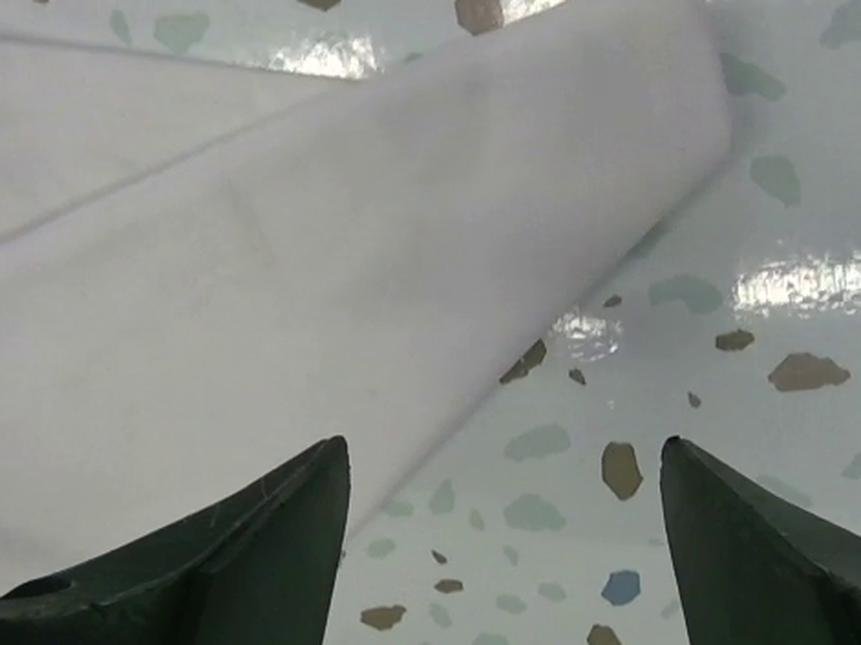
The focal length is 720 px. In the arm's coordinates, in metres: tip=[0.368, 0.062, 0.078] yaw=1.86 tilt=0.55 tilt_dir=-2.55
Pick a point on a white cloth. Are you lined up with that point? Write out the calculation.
White cloth: pixel (342, 267)
Spot straight below the gripper: (547, 353)
Gap right in the picture ≈ -0.061 m
Gap up in the picture ≈ 0.024 m
Picture right, in the arm's axes = (cos(yaw), sin(yaw)) = (cos(1.86), sin(1.86)) = (-0.285, 0.958)
Picture up, in the arm's axes = (-sin(yaw), cos(yaw)) = (-0.958, -0.285)
Move = gap right × picture right + gap up × picture up = -0.061 × (-0.285, 0.958) + 0.024 × (-0.958, -0.285) = (-0.006, -0.065) m
Goal = tip + move = (0.368, 0.062) + (-0.006, -0.065) = (0.362, -0.003) m
Distance to move = √((-0.006)² + (-0.065)²) = 0.065 m
Lined up (within 0.02 m)? 0.065 ≥ 0.02, so no
